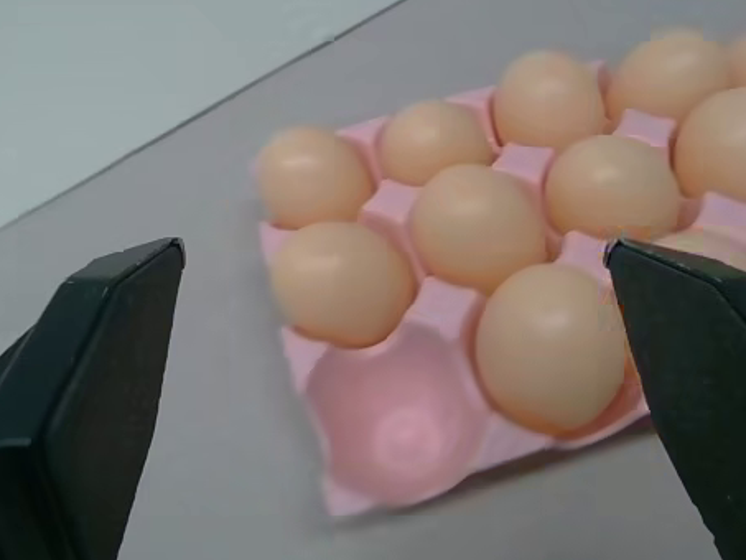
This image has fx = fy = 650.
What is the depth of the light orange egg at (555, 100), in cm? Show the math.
Physical size ≈ 3.7 cm
Edge pixels: (493, 100), (601, 100)
Apparent size = 601 − 493 = 108 px
Distance from the camera = focal length × physical size ÷ apparent size = 650 × 3.7 ÷ 108 = 22.3 cm
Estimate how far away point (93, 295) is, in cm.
7.6
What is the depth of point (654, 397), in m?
0.090
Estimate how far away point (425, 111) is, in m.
0.220
